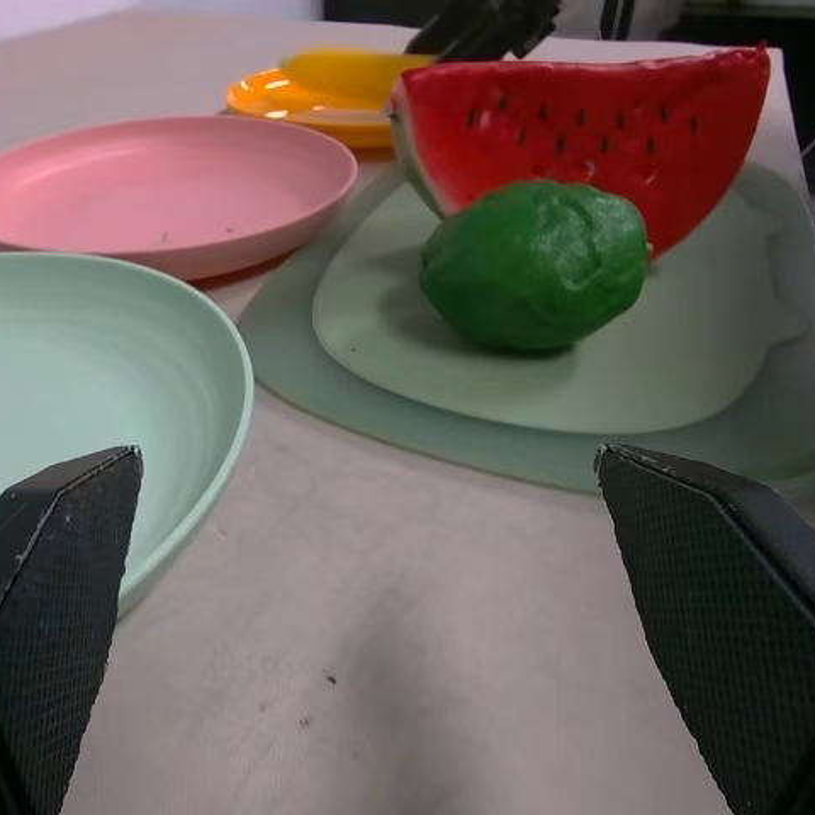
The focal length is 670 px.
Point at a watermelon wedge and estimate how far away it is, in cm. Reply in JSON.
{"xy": [654, 131], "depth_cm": 24.3}
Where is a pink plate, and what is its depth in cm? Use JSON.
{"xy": [201, 196], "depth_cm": 34.8}
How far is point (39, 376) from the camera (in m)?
0.222
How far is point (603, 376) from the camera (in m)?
0.212
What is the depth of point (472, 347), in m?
0.227
